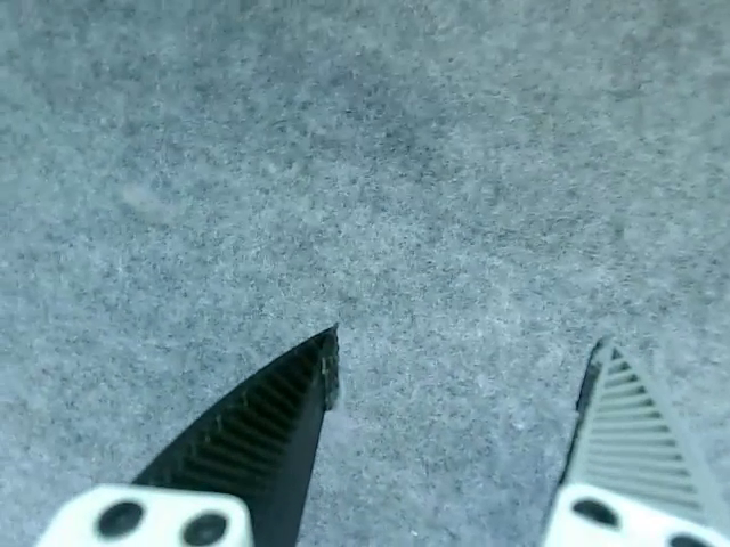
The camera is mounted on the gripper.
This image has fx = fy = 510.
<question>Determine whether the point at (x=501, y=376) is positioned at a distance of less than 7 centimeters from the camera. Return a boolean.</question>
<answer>False</answer>
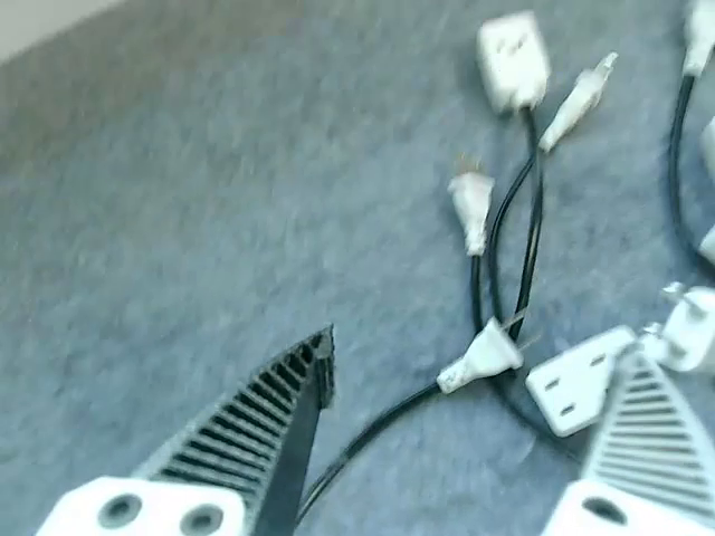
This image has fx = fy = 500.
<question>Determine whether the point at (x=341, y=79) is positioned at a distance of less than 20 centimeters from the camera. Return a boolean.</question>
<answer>False</answer>
